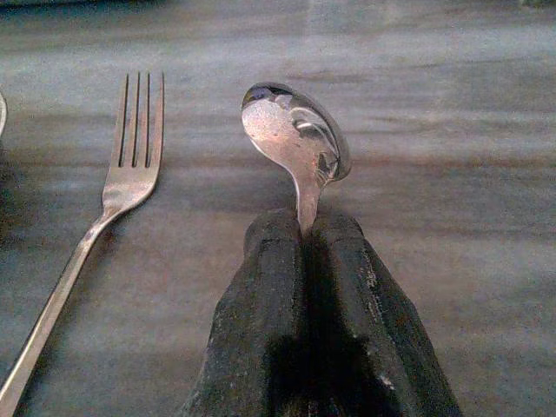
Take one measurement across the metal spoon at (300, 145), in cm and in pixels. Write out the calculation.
True size ≈ 2.6 cm
Edge pixels: (274, 161), (336, 124)
Size in pixels = √((336 - 274)² + (161 - 124)²) = 72 px
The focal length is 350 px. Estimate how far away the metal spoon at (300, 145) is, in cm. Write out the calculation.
Depth = focal length · true size / size in pixels = 350 · 2.6 / 72 = 12.6 cm
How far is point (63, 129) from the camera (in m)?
0.16
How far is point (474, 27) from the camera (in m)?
0.20
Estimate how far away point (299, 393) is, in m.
0.06
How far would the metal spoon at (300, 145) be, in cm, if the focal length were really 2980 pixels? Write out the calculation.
Depth = focal length · true size / size in pixels = 2980 · 2.6 / 72 = 107.6 cm
